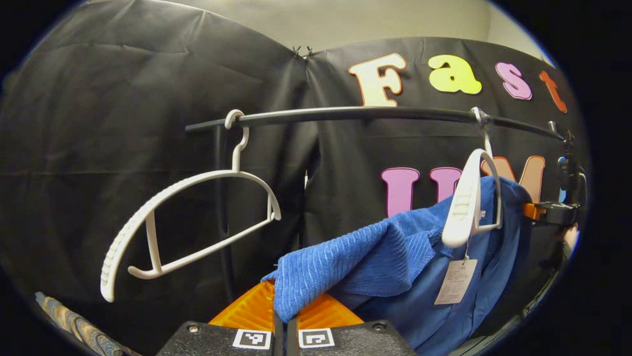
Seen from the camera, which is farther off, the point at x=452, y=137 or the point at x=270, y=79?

point at x=270, y=79

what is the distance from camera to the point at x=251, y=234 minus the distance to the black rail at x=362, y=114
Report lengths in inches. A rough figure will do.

16

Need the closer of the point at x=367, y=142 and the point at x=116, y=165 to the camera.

point at x=116, y=165

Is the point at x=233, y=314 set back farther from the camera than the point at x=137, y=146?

Nope.

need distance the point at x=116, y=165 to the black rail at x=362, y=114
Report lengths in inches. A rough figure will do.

18

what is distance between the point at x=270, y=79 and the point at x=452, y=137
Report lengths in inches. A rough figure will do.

30

